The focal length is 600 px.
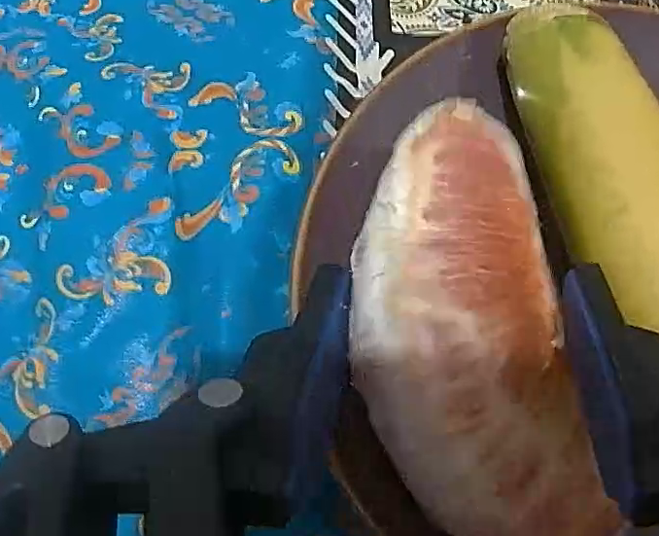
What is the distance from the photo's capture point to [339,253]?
0.457 feet

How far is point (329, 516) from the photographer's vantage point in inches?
4.88

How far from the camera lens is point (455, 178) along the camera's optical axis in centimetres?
11.5

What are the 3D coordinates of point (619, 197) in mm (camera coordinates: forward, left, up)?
(120, -63, 14)

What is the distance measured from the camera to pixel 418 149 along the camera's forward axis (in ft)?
0.390

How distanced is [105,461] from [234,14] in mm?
154

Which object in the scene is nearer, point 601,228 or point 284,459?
point 284,459

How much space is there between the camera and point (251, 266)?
141mm

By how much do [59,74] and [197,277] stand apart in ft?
0.299

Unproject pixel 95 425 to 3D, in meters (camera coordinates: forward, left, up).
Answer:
(0.137, 0.058, -0.041)

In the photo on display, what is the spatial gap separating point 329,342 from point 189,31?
131 mm

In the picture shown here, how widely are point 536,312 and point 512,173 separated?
0.030 metres

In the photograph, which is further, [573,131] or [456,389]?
[573,131]

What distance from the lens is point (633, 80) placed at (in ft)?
0.431

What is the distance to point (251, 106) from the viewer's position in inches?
6.36

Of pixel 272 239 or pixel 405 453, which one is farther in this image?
pixel 272 239

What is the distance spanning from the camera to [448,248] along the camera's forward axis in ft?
0.360

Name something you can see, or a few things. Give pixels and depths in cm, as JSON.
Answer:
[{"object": "peeled pomelo segment", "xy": [473, 339], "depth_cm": 10.5}, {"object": "plate", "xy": [357, 125], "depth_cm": 15.2}]
